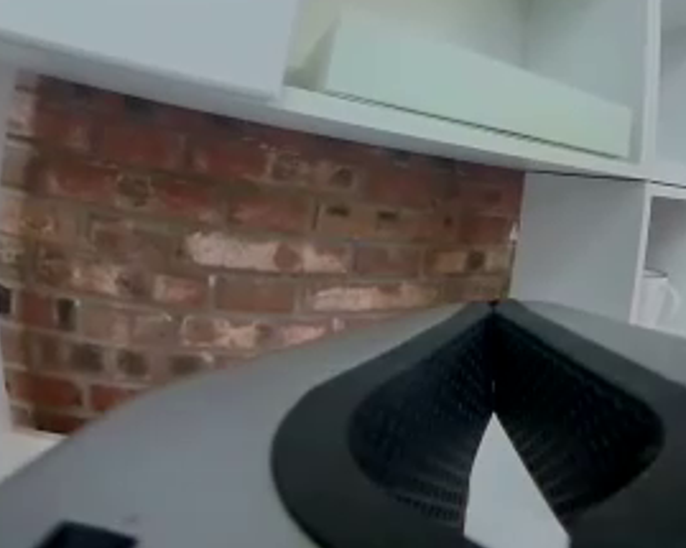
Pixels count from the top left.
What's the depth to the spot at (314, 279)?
About 24.2 inches.
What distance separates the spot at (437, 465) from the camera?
I'd say 4.0 inches.
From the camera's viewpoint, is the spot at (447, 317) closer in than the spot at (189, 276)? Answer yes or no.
Yes
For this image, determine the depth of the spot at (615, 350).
I'd say 2.9 inches.
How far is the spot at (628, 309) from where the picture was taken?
It's roughly 15.6 inches from the lens.
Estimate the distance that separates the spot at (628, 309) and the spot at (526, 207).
9.2 inches
